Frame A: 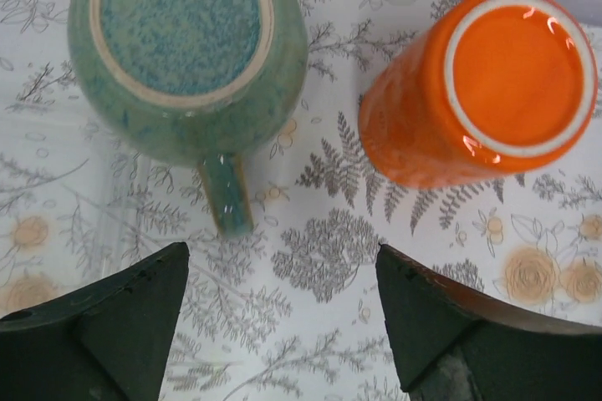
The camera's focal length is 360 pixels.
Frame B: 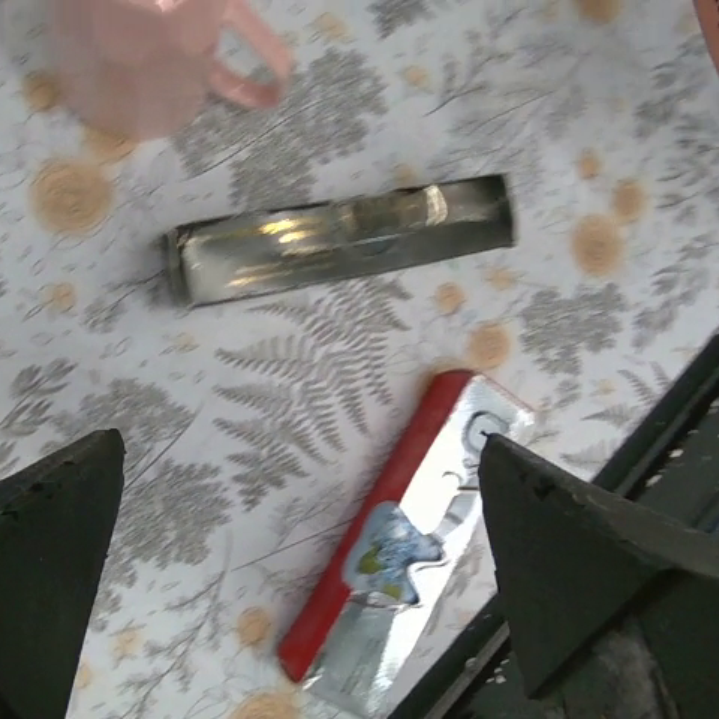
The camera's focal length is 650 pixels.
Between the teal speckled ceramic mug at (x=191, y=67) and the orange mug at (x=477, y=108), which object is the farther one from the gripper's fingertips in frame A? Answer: orange mug
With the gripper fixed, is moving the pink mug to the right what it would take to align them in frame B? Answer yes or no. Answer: yes
